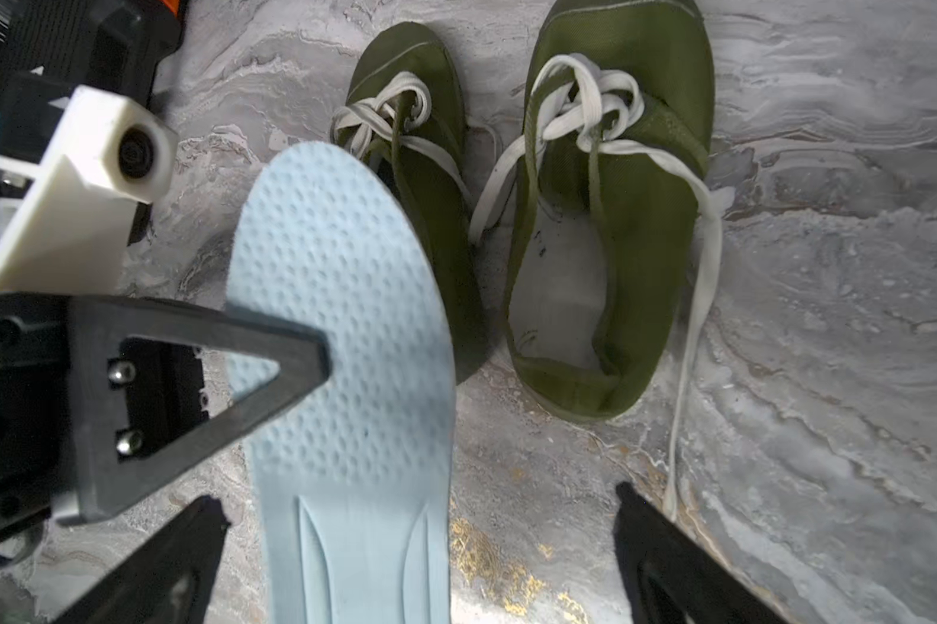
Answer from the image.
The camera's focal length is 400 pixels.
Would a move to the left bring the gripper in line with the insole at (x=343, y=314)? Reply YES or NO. YES
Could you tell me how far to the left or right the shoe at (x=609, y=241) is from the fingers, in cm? 9.5 cm to the right
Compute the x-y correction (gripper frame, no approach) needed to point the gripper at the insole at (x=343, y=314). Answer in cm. 2.7 cm to the left, then 2.1 cm up
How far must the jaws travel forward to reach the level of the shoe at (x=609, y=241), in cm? about 13.3 cm
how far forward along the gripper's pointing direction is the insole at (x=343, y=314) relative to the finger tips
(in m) about 0.056 m
